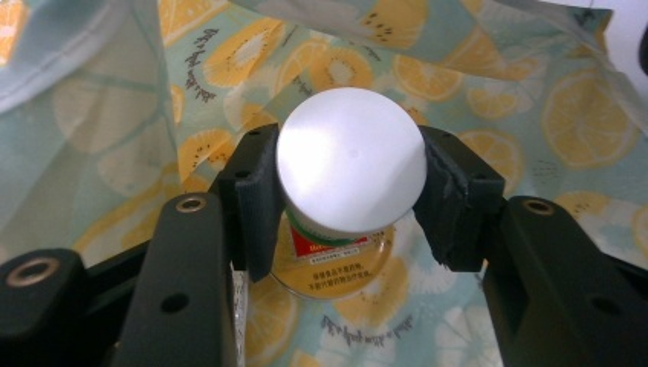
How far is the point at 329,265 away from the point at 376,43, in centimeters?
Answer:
I get 10 cm.
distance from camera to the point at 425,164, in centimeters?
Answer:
It's 9 cm away.
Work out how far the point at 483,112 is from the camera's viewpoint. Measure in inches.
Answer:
Close to 9 in.
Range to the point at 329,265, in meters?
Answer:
0.16 m, roughly.
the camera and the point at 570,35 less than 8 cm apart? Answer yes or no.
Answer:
No.
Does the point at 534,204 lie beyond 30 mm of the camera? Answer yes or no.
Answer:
Yes.
